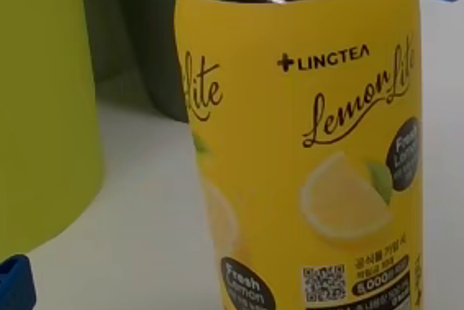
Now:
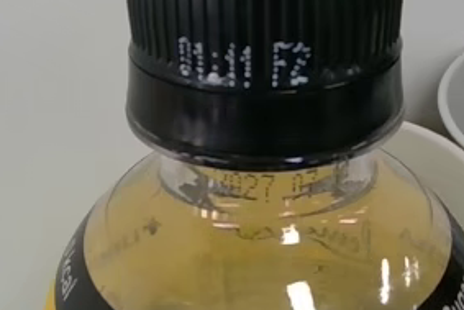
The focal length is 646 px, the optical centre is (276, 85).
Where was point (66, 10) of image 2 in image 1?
out of view
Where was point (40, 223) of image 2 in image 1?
out of view
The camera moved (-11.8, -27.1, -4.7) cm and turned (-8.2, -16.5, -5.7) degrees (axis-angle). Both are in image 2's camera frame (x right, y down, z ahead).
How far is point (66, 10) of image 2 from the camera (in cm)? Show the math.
Match in image 1: out of view, so can't triangulate
Depth: about 36.4 cm
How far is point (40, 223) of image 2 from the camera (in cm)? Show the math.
Match in image 1: out of view, so can't triangulate
Depth: about 41.0 cm
